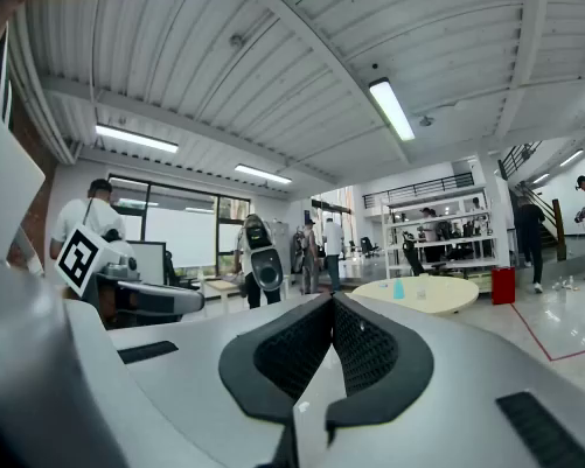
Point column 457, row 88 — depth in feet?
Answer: It's 3.5 feet away.
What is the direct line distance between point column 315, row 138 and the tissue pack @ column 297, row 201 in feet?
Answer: No tissue pack in view, so I can't say.
